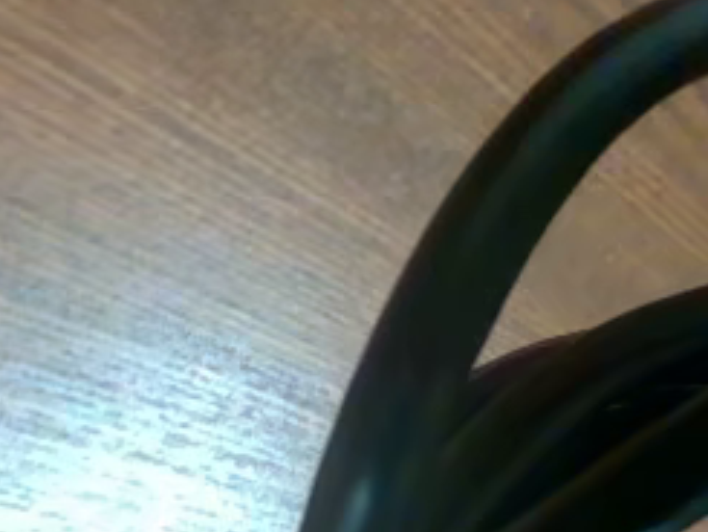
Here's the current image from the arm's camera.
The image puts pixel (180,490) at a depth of 218 mm.
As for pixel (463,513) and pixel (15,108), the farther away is pixel (15,108).
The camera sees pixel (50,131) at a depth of 169 mm.
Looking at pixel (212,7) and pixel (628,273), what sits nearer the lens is pixel (212,7).
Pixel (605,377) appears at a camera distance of 92 mm.
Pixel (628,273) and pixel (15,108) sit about 171 mm from each other.
